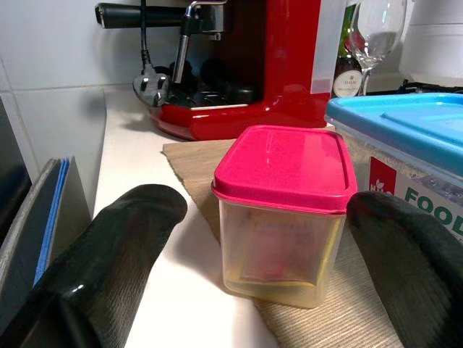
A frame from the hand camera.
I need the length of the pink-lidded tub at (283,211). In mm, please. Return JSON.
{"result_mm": 107}
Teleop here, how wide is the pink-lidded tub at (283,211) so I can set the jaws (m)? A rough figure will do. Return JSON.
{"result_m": 0.05}
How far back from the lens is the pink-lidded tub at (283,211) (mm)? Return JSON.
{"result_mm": 123}
